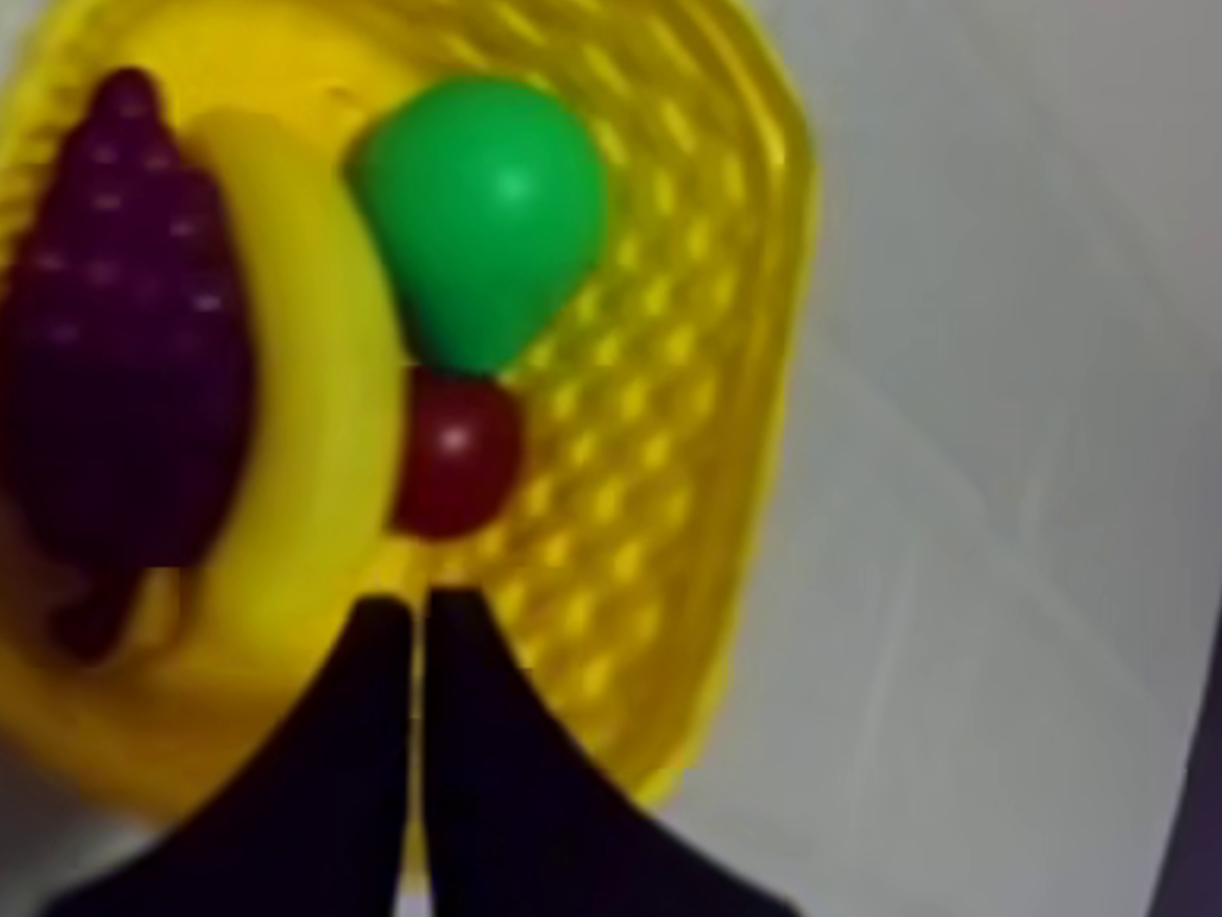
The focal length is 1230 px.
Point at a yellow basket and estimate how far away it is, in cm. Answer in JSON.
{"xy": [710, 171], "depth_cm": 30.4}
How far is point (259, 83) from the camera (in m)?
0.32
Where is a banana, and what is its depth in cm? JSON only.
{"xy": [307, 420], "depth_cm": 26.6}
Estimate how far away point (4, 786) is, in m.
0.26
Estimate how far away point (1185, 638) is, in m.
0.56
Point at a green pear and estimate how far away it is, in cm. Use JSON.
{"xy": [473, 203], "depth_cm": 29.0}
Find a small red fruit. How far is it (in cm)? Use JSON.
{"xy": [455, 455], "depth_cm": 29.5}
